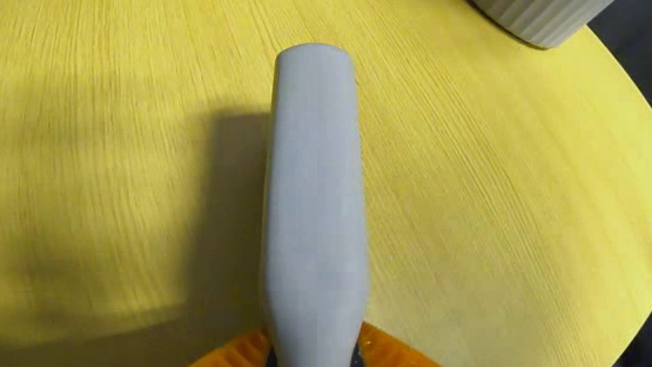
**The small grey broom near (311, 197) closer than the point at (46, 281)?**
Yes.

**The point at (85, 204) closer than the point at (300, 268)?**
No.

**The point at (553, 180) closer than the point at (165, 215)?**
No.

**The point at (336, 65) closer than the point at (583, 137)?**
Yes.

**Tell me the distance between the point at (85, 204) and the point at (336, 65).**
14.8 cm.

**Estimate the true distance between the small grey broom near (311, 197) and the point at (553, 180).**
25.3 cm.

